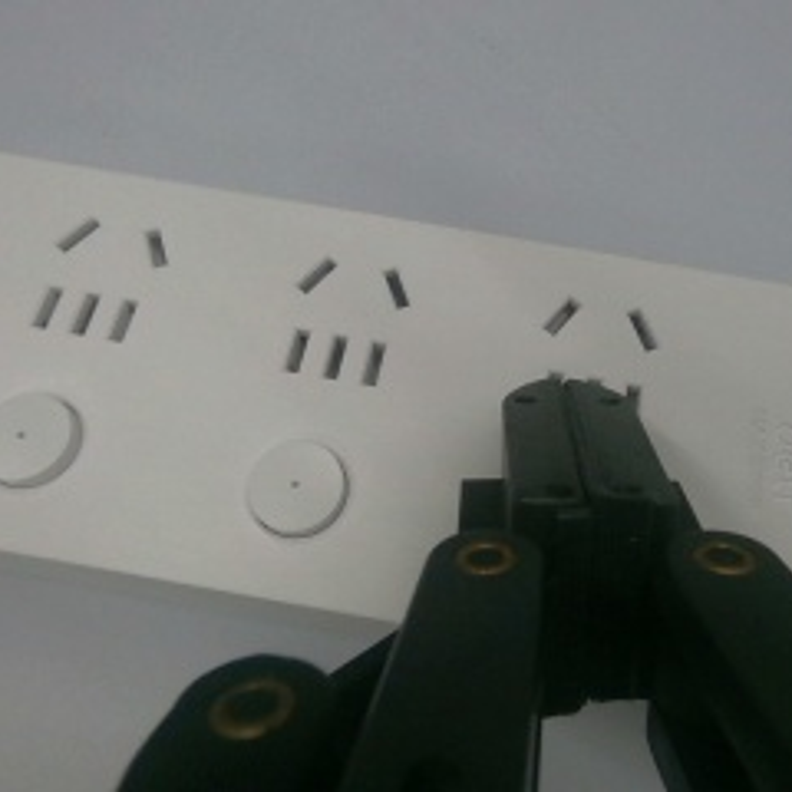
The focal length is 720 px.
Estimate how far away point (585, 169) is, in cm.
17.1
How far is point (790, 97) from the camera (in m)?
0.181
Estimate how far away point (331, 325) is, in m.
0.117
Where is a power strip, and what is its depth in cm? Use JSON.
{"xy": [143, 377], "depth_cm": 11.3}
